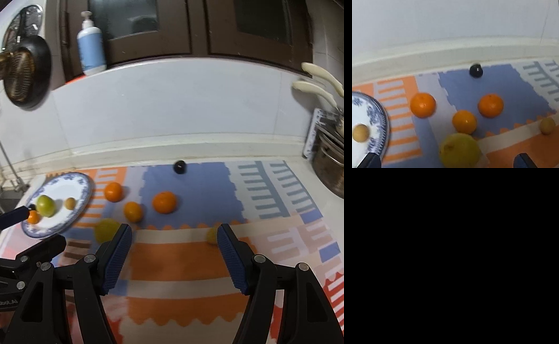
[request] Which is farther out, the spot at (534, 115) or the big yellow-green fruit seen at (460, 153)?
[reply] The spot at (534, 115) is farther.
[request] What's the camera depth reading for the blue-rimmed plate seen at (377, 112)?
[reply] I'd say 25.0 cm.
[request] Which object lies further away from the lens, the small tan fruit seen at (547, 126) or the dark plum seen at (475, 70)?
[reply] The dark plum lies farther out.
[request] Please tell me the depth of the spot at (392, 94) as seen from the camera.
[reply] It's roughly 30.5 cm from the lens.
